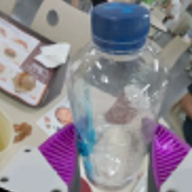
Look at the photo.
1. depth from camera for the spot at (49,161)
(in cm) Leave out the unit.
9.4
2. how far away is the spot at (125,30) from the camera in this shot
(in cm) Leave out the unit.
7.2
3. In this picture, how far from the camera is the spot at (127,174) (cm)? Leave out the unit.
13.6
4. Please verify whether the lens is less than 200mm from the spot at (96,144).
Yes
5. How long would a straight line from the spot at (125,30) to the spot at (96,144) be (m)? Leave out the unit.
0.067
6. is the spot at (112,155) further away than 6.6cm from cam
Yes
